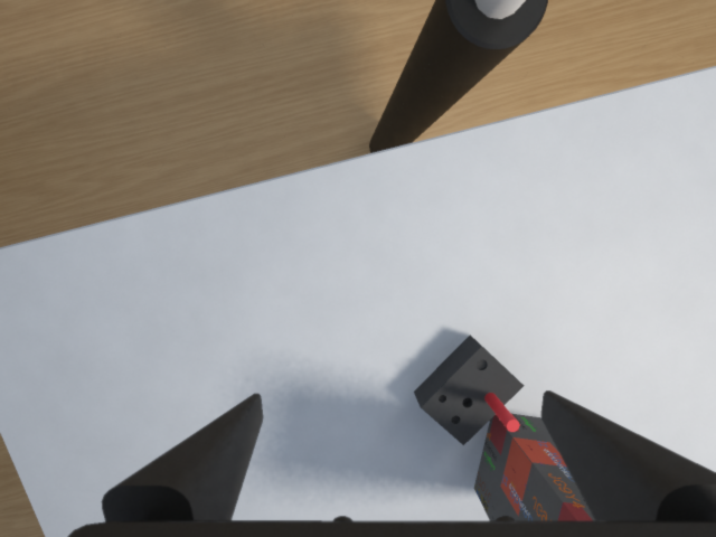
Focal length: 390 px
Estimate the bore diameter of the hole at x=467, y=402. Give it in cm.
1.0
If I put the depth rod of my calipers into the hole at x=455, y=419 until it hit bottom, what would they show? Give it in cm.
0.5
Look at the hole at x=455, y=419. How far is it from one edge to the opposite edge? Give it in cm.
0.9
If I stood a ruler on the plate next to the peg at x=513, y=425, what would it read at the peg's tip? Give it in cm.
4.8
